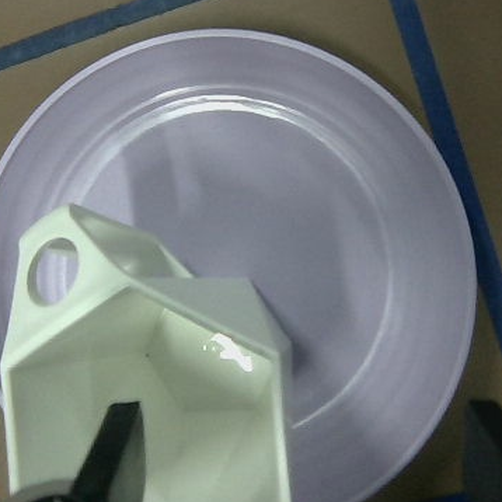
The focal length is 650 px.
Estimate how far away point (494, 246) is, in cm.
28.8
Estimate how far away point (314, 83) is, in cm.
28.7
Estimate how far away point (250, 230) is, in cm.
29.7
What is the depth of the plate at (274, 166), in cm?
28.4
